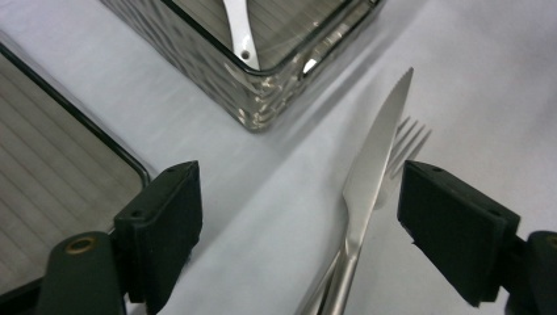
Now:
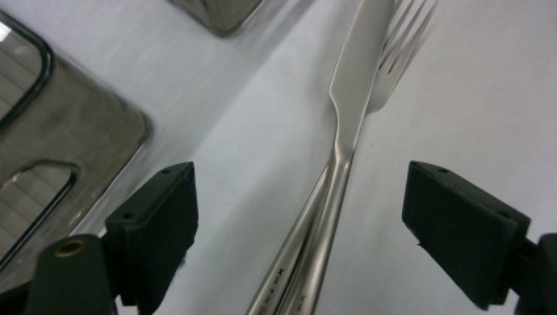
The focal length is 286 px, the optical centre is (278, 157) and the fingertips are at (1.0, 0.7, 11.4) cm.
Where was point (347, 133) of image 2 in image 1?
[356, 226]
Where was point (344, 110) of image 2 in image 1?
[354, 206]
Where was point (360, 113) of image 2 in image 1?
[368, 209]
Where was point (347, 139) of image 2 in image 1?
[355, 232]
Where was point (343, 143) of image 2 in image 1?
[351, 236]
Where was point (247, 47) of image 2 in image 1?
[274, 143]
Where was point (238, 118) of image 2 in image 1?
[262, 205]
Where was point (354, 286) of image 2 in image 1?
out of view
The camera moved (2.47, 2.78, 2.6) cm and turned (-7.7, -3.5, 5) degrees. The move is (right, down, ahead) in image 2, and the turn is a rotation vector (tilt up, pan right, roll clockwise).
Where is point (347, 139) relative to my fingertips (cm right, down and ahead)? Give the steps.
In image 1: (355, 232)
Lens distortion: small
With the camera's turn undone = (355, 232) rotated by (7.7, 3.5, -5) degrees = (377, 186)
Parallax in y = 186 - 139 = 47 px
Pixels from centre = 186 - 157 = 29 px
Depth = (focal length * move down - pixels from centre * move ahead) / parallax = (286 * 2.78 - 29 * 2.6) / 47 = (795.08 - 75.4) / 47 = 719.68 / 47 = 15.3 cm
Right of the camera = (x - centre x) * depth / focal length = (347 - 278) * 15.3 / 286 = 3.7 cm
Down from the camera = (y - centre y) * depth / focal length = (139 - 157) * 15.3 / 286 = -1.0 cm
From the fingertips = (right, down, depth) - fingertips = (3.7, -1.0, 15.3) - (1.0, 0.7, 11.4) = (2.7, -1.7, 3.9) cm
Between the fingers? no
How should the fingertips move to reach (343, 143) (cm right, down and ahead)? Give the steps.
In image 1: (351, 236)
Lens distortion: small
With the camera's turn undone = (351, 236) rotated by (7.7, 3.5, -5) degrees = (373, 190)
Parallax in y = 190 - 143 = 47 px
Pixels from centre = 190 - 157 = 33 px
Depth = (focal length * move down - pixels from centre * move ahead) / parallax = (286 * 2.78 - 33 * 2.6) / 47 = (795.08 - 85.8) / 47 = 709.28 / 47 = 15.1 cm
Right of the camera = (x - centre x) * depth / focal length = (343 - 278) * 15.1 / 286 = 3.4 cm
Down from the camera = (y - centre y) * depth / focal length = (143 - 157) * 15.1 / 286 = -0.7 cm
From the fingertips = (right, down, depth) - fingertips = (3.4, -0.7, 15.1) - (1.0, 0.7, 11.4) = (2.4, -1.4, 3.7) cm
Between the fingers? no
